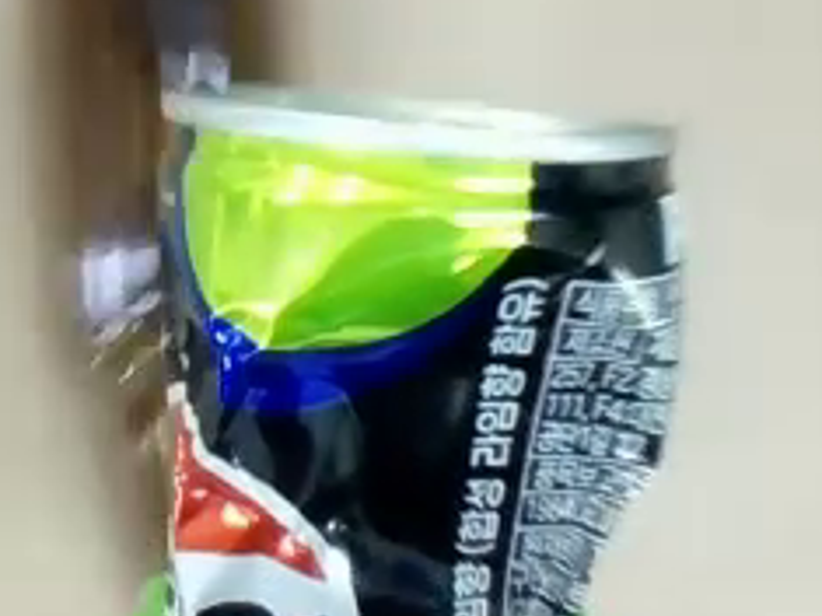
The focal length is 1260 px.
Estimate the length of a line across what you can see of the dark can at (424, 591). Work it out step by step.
Real size ≈ 3.8 cm
Edge pixels: (171, 587), (584, 595)
Size in the image = √((584 - 171)² + (595 - 587)²) = 413 px
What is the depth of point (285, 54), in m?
0.279
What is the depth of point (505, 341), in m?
0.105
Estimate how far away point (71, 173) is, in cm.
26.5
